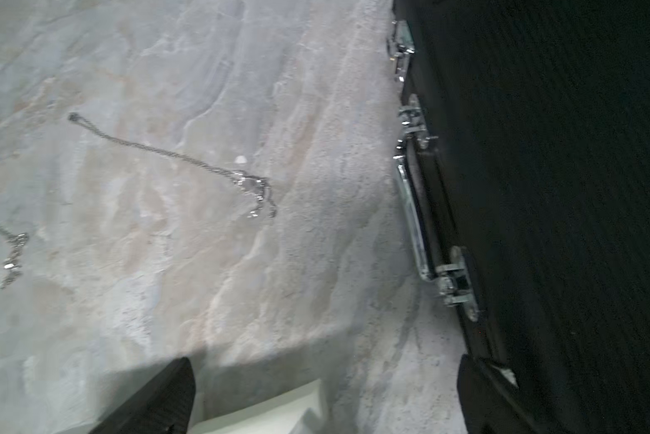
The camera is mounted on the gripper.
### Please state the horizontal and vertical adjustment that aligns the gripper's axis with the black case at column 562, row 184. Measure in cm. Format: JSON Count right and down as positive.
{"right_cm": 11.8, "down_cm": -3.8}

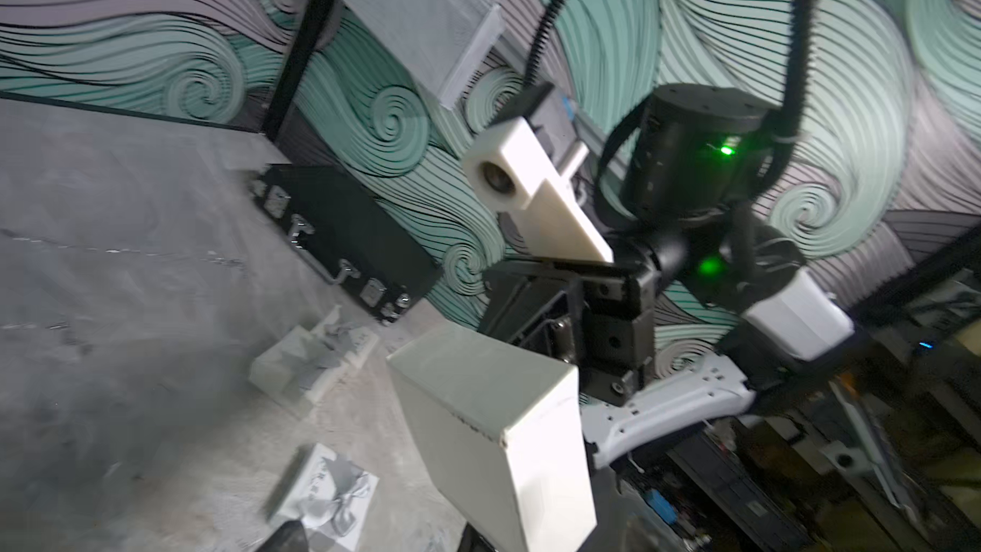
### Please state the horizontal and vertical adjustment that aligns the gripper's axis with the box at column 492, row 441. Measure in cm. Format: JSON Count right and down as positive.
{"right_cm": 0.8, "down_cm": -1.3}

